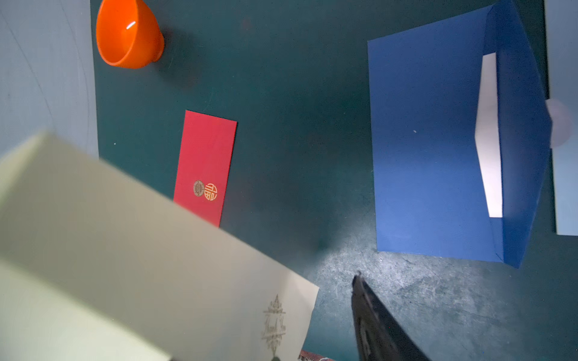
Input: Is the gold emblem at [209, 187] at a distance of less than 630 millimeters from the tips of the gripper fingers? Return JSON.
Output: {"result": true}
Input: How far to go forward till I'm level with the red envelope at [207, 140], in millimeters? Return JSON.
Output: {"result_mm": 250}
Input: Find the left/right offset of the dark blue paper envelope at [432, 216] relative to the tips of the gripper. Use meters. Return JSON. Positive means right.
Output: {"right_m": 0.138}
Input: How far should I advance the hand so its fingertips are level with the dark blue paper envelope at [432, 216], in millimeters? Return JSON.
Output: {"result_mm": 105}
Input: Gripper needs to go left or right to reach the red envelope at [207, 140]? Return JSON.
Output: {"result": "left"}
